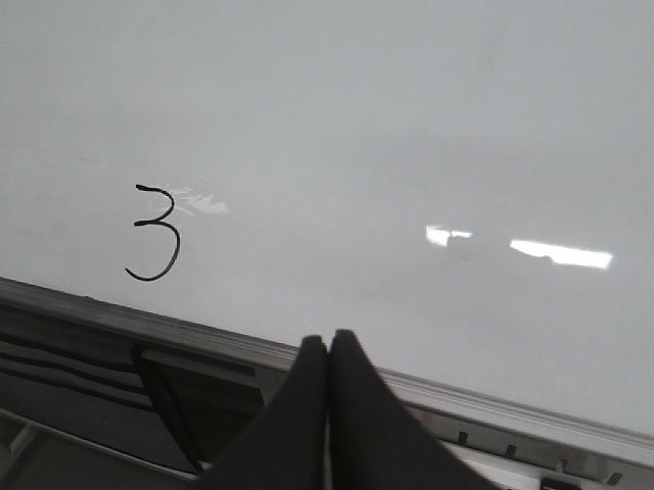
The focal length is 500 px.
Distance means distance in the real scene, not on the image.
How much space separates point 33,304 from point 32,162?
0.395ft

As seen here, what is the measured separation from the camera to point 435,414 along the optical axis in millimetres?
341

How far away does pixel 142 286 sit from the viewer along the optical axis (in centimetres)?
40.2

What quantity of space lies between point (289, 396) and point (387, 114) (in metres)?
0.27

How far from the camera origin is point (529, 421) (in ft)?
1.05

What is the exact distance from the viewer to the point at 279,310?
369mm

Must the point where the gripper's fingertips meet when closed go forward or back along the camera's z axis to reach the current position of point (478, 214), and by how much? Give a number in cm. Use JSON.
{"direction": "forward", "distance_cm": 20.3}

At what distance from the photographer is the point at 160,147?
38.7cm

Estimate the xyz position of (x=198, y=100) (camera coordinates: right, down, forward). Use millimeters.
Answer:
(-98, -100, 374)

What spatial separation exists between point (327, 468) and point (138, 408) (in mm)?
581

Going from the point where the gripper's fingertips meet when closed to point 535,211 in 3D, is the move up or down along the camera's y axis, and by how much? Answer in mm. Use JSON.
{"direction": "up", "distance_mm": 46}

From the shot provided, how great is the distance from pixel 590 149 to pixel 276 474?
0.964 ft

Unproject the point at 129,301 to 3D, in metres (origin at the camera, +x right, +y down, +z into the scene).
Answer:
(-0.163, 0.054, 0.407)

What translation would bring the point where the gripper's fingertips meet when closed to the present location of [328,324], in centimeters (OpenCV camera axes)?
(-0.3, 3.2, 24.2)

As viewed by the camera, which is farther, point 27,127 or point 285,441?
point 27,127

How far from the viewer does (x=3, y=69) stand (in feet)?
1.41

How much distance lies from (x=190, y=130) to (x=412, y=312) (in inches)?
8.33

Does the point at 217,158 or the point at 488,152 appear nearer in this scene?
the point at 488,152

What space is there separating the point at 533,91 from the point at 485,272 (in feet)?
0.38

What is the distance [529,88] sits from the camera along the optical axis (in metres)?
0.30

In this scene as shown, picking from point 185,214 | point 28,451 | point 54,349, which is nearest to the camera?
point 185,214

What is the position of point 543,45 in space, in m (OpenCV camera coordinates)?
(0.125, -0.112, 0.298)

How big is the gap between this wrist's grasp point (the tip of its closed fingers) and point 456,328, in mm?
232

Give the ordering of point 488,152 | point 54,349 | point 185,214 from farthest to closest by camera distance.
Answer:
point 54,349 > point 185,214 > point 488,152

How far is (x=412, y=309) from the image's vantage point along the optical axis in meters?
0.34

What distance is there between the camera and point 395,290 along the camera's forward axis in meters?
0.34
